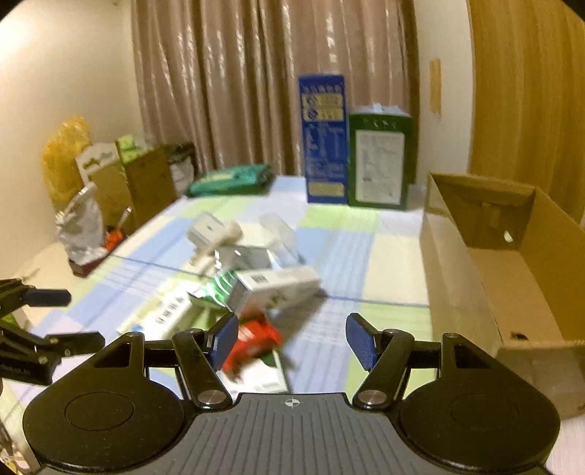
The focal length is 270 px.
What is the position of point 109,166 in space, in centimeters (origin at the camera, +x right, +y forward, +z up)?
(-82.6, 100.8, 39.3)

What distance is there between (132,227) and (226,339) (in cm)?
127.4

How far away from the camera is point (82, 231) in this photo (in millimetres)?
970

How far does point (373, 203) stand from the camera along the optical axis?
549 millimetres

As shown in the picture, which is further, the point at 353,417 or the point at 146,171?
the point at 146,171

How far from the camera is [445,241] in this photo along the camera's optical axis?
0.843 feet

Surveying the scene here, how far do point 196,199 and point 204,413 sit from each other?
69.4 centimetres

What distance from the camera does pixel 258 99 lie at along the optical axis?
1368 mm

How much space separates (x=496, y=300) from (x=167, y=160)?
1575mm

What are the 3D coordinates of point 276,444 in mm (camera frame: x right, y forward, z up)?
(-3, 43, -37)

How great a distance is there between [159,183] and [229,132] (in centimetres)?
54.9

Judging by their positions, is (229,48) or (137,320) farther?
(229,48)

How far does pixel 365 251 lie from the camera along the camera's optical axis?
1.422 ft

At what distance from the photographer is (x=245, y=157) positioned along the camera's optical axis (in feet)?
5.350

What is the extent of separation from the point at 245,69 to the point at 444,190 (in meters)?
1.406

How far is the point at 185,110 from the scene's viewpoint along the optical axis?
151.6 centimetres

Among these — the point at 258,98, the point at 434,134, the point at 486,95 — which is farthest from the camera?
the point at 258,98

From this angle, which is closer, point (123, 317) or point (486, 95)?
point (123, 317)

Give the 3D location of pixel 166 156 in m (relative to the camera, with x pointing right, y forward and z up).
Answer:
(-0.709, 1.381, 0.547)

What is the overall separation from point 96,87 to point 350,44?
1.625 m

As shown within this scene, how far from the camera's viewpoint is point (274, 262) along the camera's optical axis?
426 mm

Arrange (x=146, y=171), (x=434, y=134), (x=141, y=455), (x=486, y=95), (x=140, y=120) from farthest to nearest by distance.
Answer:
(x=140, y=120) > (x=146, y=171) > (x=434, y=134) > (x=486, y=95) > (x=141, y=455)

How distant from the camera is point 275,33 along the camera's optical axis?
1148mm
